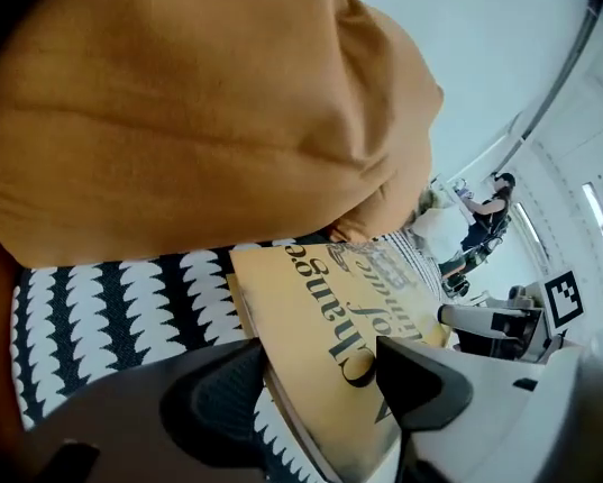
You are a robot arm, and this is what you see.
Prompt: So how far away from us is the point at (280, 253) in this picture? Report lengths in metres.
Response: Looks like 0.119 metres.

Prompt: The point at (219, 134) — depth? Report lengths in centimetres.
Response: Close to 7.8 centimetres.

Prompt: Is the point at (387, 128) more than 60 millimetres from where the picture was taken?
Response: Yep

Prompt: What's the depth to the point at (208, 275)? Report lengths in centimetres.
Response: The point at (208, 275) sits about 18.1 centimetres away.

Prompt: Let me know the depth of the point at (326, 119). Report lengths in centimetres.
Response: About 9.7 centimetres.

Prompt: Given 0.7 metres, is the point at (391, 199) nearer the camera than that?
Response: Yep

